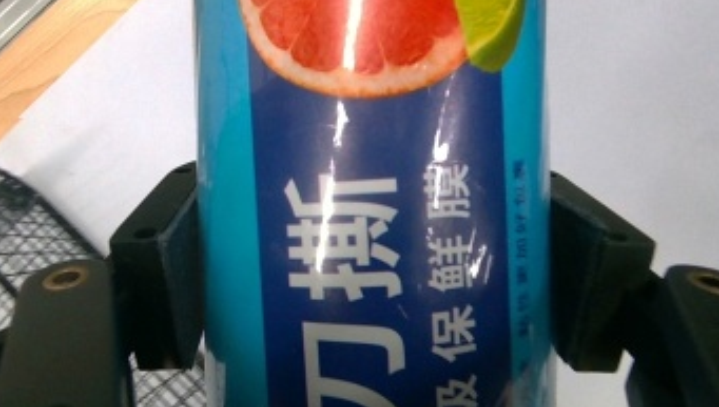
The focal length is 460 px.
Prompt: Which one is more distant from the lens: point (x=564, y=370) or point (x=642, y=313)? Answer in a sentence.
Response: Point (x=564, y=370) sits farther back.

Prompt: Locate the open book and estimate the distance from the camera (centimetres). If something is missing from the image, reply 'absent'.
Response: absent

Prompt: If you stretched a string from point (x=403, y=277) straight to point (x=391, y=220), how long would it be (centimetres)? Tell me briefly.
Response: 0.8 cm

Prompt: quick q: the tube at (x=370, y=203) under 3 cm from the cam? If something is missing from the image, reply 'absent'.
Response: no

